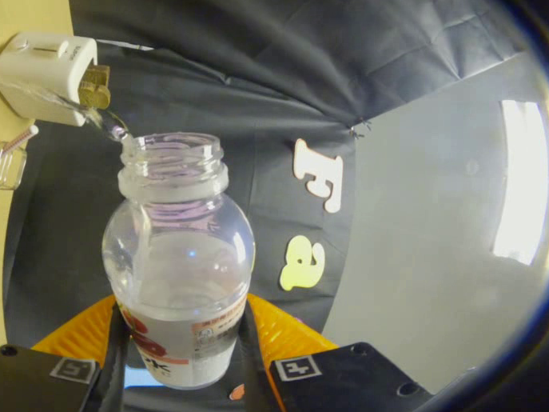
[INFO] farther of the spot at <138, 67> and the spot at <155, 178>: the spot at <138, 67>
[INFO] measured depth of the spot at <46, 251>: 518 millimeters
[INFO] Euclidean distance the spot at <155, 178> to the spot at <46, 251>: 749 millimeters
